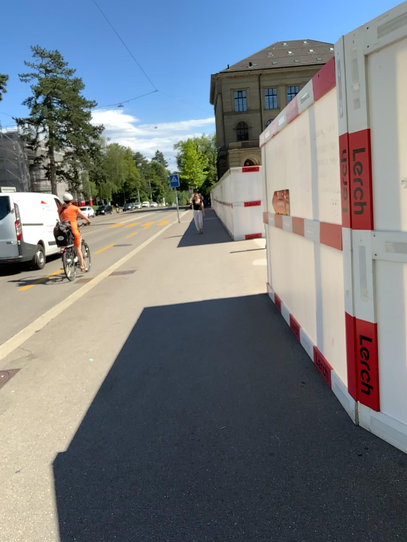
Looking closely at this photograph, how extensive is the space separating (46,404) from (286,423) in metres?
1.74

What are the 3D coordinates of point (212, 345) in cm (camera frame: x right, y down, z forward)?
(7, 72, 430)

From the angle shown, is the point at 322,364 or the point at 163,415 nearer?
the point at 163,415

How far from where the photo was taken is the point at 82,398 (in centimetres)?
341

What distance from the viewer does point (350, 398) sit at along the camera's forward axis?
2.74 metres

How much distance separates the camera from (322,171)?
3031 millimetres

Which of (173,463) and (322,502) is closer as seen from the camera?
(322,502)

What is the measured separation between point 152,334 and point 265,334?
3.87 ft

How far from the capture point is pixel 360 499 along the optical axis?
201 centimetres

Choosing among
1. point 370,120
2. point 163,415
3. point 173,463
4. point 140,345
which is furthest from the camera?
point 140,345

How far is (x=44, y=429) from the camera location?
9.63 feet

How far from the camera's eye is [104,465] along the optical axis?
96.7 inches

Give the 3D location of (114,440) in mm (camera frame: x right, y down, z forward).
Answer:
(-538, 1025, 2725)

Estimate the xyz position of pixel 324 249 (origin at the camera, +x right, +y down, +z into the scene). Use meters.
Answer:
(0.80, -0.13, 3.03)

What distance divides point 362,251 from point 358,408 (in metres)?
0.93

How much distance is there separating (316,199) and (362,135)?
36.2 inches

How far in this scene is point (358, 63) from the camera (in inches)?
88.8

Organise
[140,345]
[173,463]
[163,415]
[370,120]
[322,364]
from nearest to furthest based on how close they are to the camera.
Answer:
1. [370,120]
2. [173,463]
3. [163,415]
4. [322,364]
5. [140,345]

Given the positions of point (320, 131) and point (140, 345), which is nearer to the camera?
point (320, 131)

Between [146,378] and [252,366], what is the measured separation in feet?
2.82

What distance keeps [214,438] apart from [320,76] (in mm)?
2314

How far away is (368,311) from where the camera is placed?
243cm

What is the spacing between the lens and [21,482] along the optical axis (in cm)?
239
